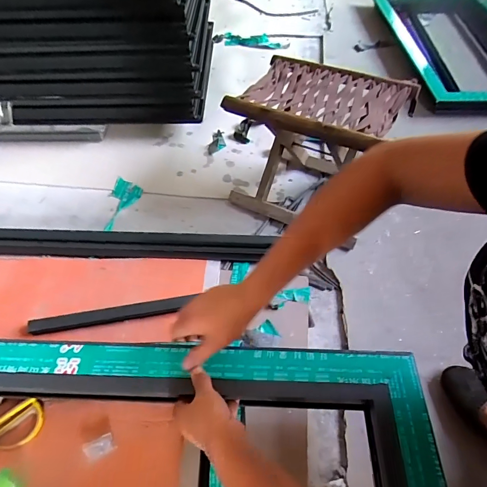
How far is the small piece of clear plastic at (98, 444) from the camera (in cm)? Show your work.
Edges: (83, 452), (113, 437)
Real size ≈ 5.1 cm
Size in pixels = √((113 - 83)² + (452 - 437)²) = 34 px
Focal length ≈ 370 px
Depth = focal length · real size / size in pixels = 370 · 5.1 / 34 = 55.5 cm
